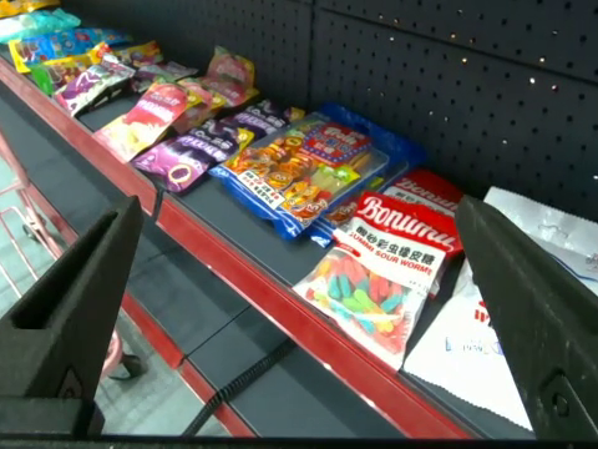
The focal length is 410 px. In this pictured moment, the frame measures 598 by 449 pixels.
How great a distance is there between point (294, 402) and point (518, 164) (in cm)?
52.9

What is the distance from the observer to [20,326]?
0.08 m

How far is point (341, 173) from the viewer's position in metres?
0.51

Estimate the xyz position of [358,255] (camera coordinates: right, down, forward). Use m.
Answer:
(0.060, 0.031, 0.422)

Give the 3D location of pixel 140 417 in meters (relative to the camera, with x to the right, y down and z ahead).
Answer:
(-0.318, 0.386, 0.799)

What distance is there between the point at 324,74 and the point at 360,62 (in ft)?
0.23

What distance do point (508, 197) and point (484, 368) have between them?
177 mm

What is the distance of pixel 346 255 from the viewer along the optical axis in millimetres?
424

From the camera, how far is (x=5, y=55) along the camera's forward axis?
2.676 ft

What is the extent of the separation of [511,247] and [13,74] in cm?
97.1

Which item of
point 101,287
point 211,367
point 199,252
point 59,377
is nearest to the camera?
point 59,377

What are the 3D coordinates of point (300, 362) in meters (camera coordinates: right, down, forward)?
(0.003, 0.264, 0.790)

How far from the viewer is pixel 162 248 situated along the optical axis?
0.95m

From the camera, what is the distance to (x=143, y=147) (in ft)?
1.95

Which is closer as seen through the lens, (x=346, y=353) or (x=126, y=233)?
(x=126, y=233)

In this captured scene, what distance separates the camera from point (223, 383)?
0.76m

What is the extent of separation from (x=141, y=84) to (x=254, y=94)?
0.21m

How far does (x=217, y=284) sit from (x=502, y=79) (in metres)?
0.66

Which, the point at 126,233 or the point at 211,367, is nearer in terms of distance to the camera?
the point at 126,233

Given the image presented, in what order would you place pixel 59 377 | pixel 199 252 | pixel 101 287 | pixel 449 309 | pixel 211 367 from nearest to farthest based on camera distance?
pixel 59 377, pixel 101 287, pixel 449 309, pixel 199 252, pixel 211 367

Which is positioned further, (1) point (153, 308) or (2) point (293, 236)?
(1) point (153, 308)

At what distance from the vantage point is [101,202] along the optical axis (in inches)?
43.19

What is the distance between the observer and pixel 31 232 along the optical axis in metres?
1.05
